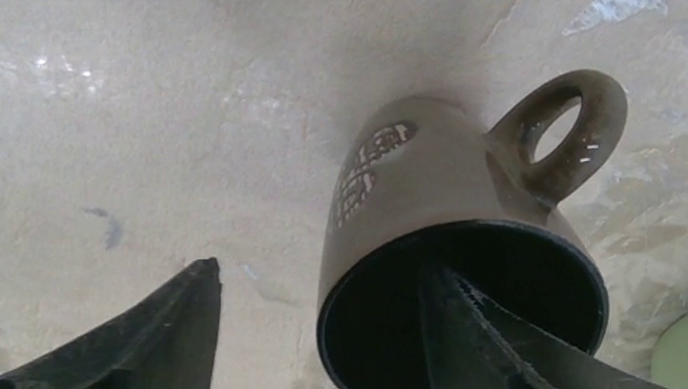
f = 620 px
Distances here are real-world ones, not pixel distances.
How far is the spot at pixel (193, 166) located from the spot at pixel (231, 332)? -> 3.2 inches
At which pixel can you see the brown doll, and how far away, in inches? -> The camera can't see the brown doll from here.
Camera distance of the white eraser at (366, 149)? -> There isn't a white eraser in this view.
